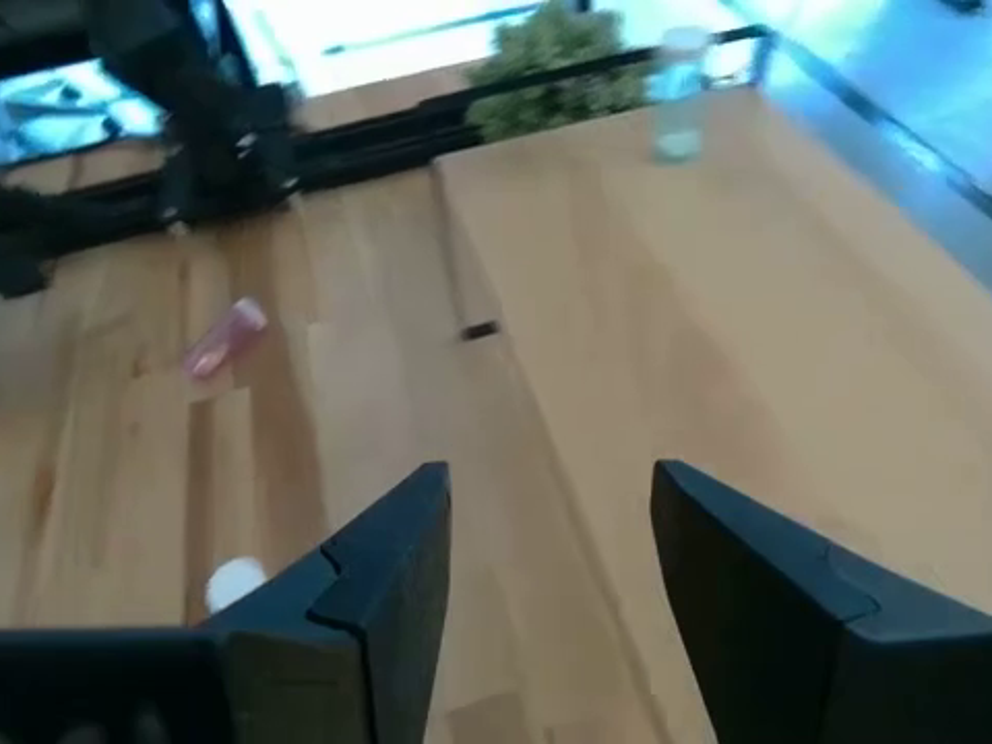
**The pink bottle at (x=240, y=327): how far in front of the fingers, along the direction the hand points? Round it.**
Roughly 0.38 meters

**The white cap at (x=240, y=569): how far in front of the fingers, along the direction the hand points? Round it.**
Roughly 0.17 meters

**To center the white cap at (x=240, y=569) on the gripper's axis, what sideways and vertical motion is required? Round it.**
Left by 0.13 meters / down by 0.15 meters

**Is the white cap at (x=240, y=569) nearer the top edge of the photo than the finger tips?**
No

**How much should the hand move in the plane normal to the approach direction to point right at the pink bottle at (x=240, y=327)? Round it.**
Left by 0.20 meters / down by 0.09 meters

